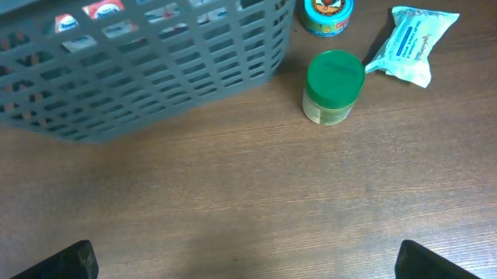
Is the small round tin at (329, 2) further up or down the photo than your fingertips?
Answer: Up
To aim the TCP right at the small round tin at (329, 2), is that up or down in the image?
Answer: up
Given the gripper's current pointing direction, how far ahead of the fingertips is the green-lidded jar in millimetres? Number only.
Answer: 271
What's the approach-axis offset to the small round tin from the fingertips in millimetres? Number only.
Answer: 408
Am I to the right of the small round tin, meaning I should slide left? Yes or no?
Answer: No
